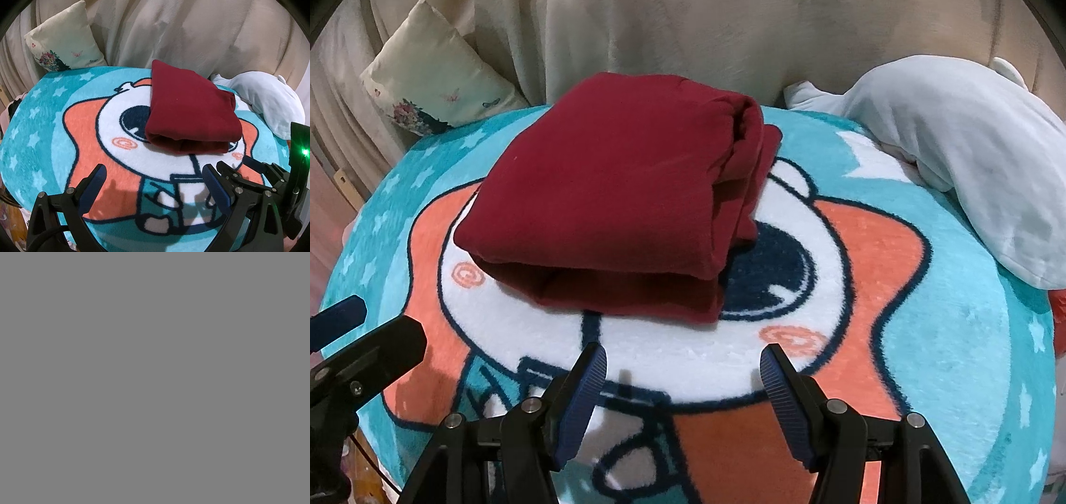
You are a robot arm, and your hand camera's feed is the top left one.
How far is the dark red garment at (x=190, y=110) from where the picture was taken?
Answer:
It's roughly 6.9 inches from the lens.
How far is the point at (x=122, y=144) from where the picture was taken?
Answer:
It's roughly 8.5 inches from the lens.
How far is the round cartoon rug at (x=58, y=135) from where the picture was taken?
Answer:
It's roughly 8.1 inches from the lens.
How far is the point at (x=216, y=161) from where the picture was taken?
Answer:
It's roughly 8.6 inches from the lens.
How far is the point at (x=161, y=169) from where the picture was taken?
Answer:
It's roughly 7.9 inches from the lens.
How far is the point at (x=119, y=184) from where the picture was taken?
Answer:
It's roughly 6.9 inches from the lens.
